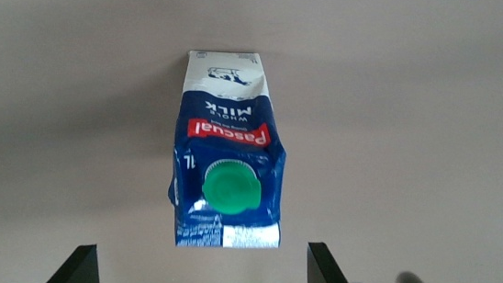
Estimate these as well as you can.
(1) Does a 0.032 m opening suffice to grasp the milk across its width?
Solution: no
